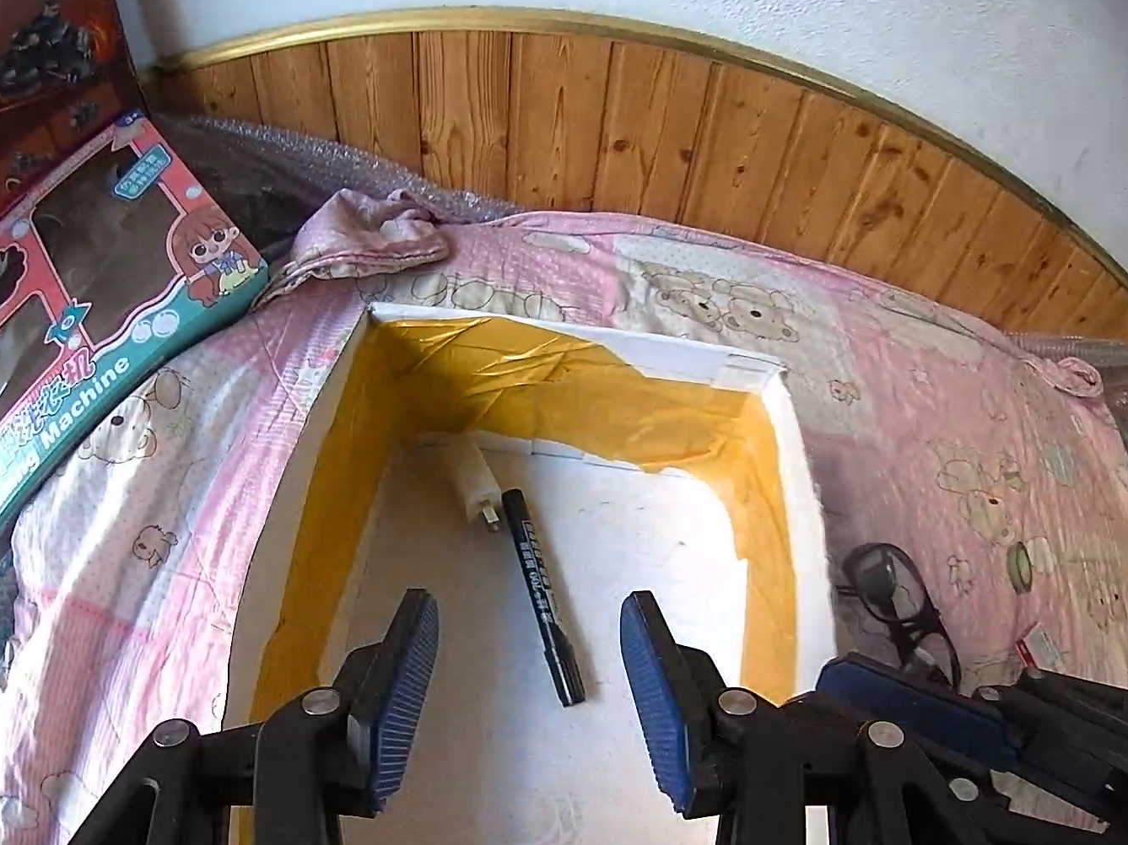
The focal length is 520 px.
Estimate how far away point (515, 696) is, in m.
0.266
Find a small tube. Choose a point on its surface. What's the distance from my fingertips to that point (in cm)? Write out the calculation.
Where the fingertips would meet: pixel (526, 604), depth ≈ 13.1 cm
Small tube: pixel (465, 462), depth ≈ 31.4 cm
Forward = object depth - fingertip depth = 31.4 - 13.1 = 18.3 cm
Right of the fingertips ≈ -3.8 cm
Down from the fingertips ≈ -3.9 cm
Total distance = sqrt(forward^2 + right^2 + down^2) = sqrt(18.3^2 + (-3.8)^2 + (-3.9)^2) = 19.1 cm
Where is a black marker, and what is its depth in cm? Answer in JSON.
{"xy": [558, 648], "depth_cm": 27.2}
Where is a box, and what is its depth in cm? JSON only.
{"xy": [117, 261], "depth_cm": 31.2}
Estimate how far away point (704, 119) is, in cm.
39.2
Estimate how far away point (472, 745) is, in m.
0.250
